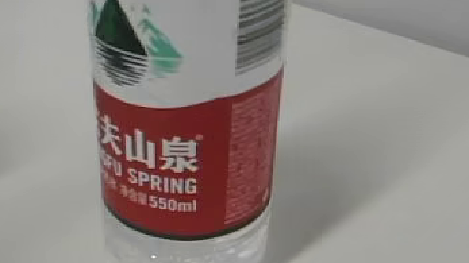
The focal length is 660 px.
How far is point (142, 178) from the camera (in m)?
0.220
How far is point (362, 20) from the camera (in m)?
0.459
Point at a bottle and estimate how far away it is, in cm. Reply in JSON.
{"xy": [188, 95], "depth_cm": 19.5}
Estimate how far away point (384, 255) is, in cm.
26.5
